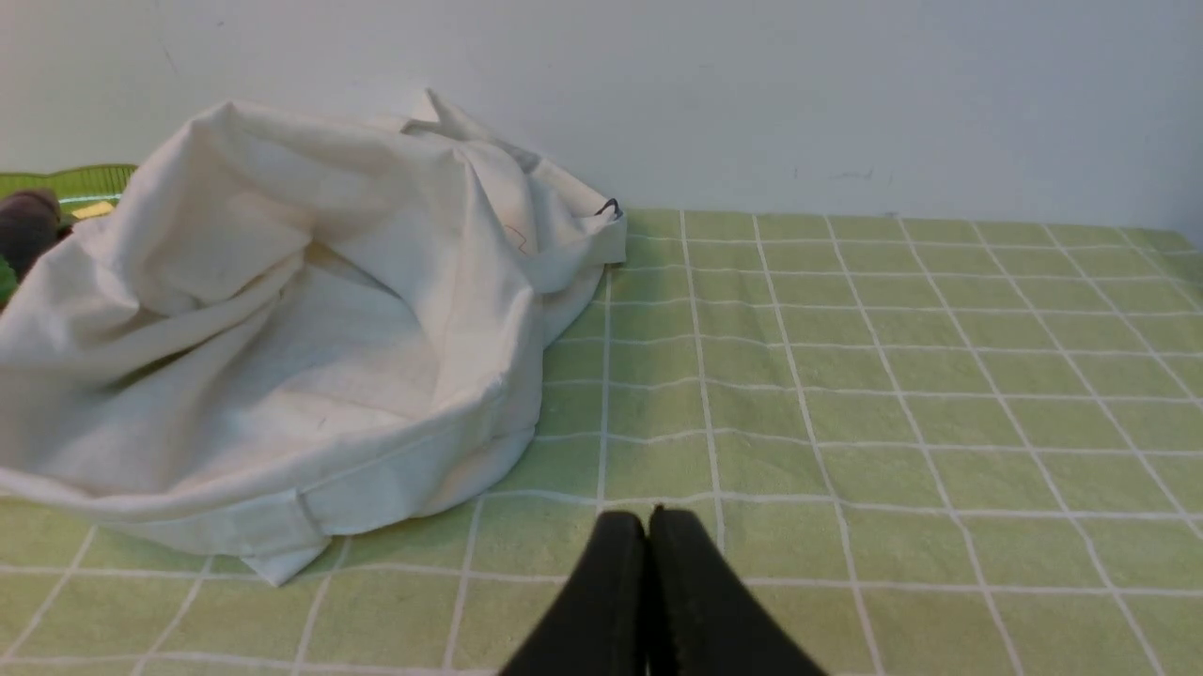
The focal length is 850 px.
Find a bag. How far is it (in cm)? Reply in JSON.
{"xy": [277, 331], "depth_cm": 38.7}
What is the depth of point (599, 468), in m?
0.345
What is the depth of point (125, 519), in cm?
26.2
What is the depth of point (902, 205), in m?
0.540
